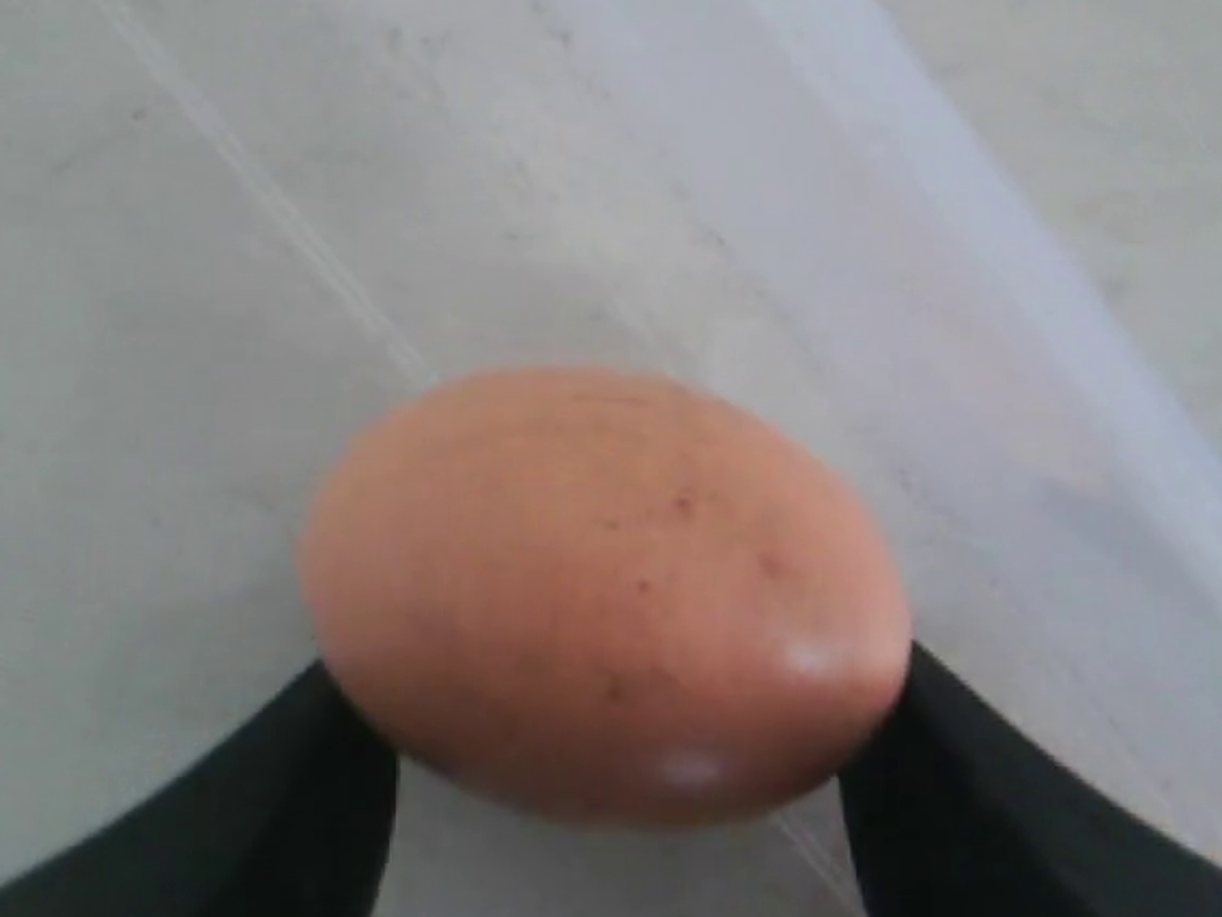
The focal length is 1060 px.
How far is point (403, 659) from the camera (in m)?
0.088
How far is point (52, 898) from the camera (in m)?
0.067
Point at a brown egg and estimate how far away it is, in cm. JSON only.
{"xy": [592, 595], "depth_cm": 8.4}
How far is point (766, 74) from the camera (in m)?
0.125
